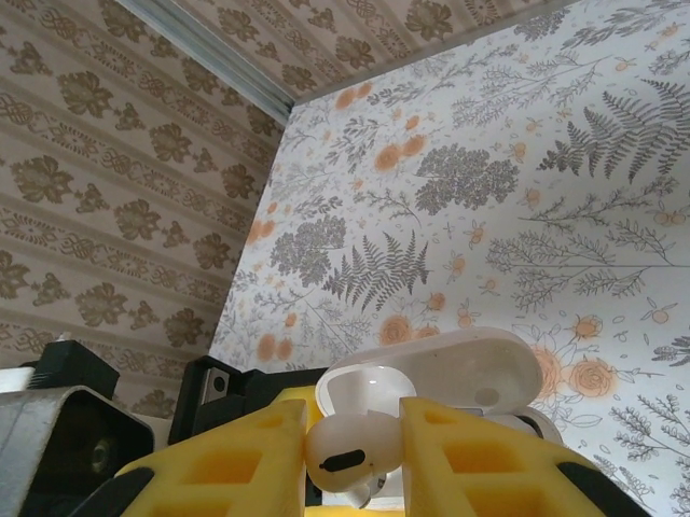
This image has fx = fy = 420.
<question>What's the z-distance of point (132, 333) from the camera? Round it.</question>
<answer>It's about 67 centimeters away.</answer>
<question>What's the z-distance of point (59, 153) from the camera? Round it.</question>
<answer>It's about 59 centimeters away.</answer>
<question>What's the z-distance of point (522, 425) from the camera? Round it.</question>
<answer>It's about 10 centimeters away.</answer>
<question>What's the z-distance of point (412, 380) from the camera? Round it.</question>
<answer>It's about 11 centimeters away.</answer>
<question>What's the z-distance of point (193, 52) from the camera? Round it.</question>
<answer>It's about 72 centimeters away.</answer>
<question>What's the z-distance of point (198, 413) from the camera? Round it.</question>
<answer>It's about 16 centimeters away.</answer>
